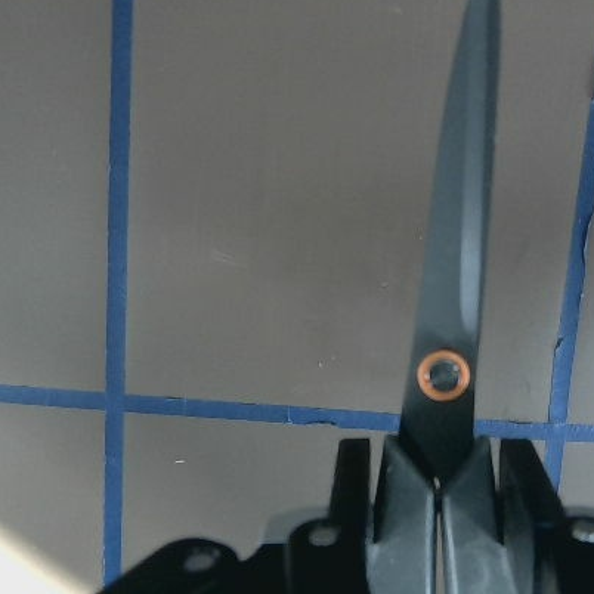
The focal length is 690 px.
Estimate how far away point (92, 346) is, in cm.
36.1
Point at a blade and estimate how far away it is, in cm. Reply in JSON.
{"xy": [433, 421], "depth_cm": 14.0}
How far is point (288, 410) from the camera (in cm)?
37.2
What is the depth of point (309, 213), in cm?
35.4
